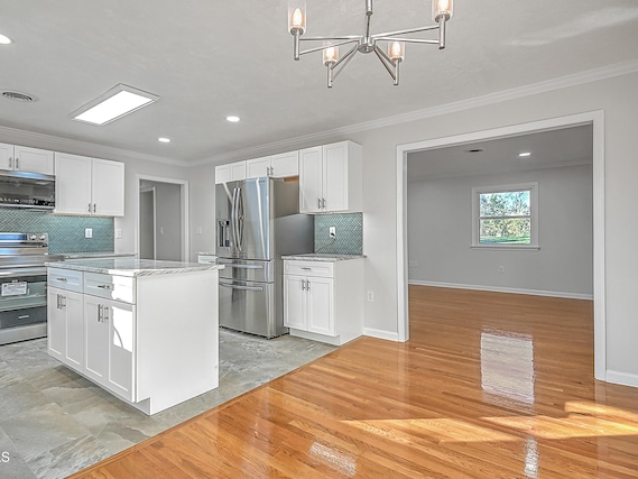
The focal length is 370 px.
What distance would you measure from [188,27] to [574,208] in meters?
6.89

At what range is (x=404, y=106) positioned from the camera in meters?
3.59

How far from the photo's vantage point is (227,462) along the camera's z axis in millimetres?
1804

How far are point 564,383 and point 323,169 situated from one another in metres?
2.91

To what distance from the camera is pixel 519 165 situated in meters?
6.64

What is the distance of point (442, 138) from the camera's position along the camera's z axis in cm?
368

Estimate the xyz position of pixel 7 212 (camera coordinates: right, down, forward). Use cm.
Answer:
(-362, -31, 414)

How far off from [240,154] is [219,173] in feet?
2.00

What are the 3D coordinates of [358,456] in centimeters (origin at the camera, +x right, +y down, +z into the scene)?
(20, 111, 188)

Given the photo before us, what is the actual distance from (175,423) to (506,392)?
227cm

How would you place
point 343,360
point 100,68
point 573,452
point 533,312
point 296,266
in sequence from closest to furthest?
point 573,452, point 100,68, point 343,360, point 296,266, point 533,312

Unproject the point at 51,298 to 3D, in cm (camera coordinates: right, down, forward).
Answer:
(-222, 49, 297)

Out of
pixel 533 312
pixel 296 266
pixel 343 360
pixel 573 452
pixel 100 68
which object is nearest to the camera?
pixel 573 452

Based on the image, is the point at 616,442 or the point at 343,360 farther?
the point at 343,360

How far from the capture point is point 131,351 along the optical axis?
2187 millimetres

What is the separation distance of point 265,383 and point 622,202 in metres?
3.05

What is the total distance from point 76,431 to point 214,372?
2.83ft

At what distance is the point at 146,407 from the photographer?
2267 mm

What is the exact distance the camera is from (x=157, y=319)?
227cm

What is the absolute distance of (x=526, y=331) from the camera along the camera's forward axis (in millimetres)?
4392

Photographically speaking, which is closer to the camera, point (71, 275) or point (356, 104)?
point (71, 275)

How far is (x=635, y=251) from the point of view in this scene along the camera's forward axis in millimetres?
2793

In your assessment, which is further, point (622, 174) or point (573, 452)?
point (622, 174)
